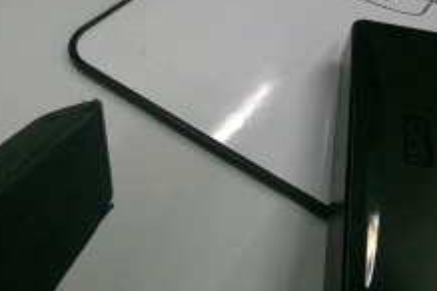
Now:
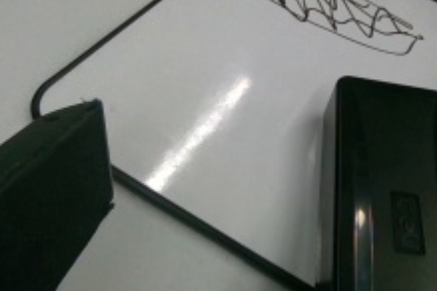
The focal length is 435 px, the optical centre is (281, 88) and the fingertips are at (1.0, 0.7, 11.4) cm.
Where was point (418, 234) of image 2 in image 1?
[427, 149]
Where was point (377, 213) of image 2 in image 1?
[389, 133]
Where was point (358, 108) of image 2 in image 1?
[371, 45]
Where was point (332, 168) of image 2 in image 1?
[346, 97]
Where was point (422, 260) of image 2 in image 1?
[431, 171]
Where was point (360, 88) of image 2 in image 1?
[374, 29]
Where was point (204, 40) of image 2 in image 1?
out of view
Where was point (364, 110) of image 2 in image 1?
[377, 47]
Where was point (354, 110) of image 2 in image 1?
[368, 46]
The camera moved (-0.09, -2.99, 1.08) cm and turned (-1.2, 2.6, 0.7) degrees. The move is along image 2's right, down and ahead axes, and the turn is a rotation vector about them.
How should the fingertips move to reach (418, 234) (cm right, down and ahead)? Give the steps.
Same point in image 1: (427, 149)
Lens distortion: small
With the camera's turn undone = (427, 149) rotated by (1.2, -2.6, -0.7) degrees = (406, 137)
Disparity in y = 137 − 234 = -97 px
Pixels from centre = 137 − 88 = 49 px
Depth = (focal length × move down − pixels from centre × move ahead) / disparity = (435 × (-2.99) − 49 × 1.08) / (-97) = (-1300.65 − 52.92) / (-97) = -1353.57 / (-97) = 14.0 cm
Right of the camera = (x − centre x) × depth / focal length = (418 − 281) × 14.0 / 435 = 4.4 cm
Down from the camera = (y − centre y) × depth / focal length = (234 − 88) × 14.0 / 435 = 4.7 cm
Offset = (right, down, depth) − fingertips = (4.4, 4.7, 14.0) − (1.0, 0.7, 11.4) = (3.4, 4.0, 2.6) cm
Is that point where the fingertips would close? no
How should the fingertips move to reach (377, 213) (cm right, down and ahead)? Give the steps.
Same point in image 1: (389, 133)
Lens distortion: small
With the camera's turn undone = (389, 133) rotated by (1.2, -2.6, -0.7) degrees = (369, 122)
Disparity in y = 122 − 213 = -91 px
Pixels from centre = 122 − 88 = 34 px
Depth = (focal length × move down − pixels from centre × move ahead) / disparity = (435 × (-2.99) − 34 × 1.08) / (-91) = (-1300.65 − 36.72) / (-91) = -1337.37 / (-91) = 14.7 cm
Right of the camera = (x − centre x) × depth / focal length = (377 − 281) × 14.7 / 435 = 3.2 cm
Down from the camera = (y − centre y) × depth / focal length = (213 − 88) × 14.7 / 435 = 4.2 cm
Offset = (right, down, depth) − fingertips = (3.2, 4.2, 14.7) − (1.0, 0.7, 11.4) = (2.2, 3.5, 3.3) cm
Is that point where the fingertips would close? no
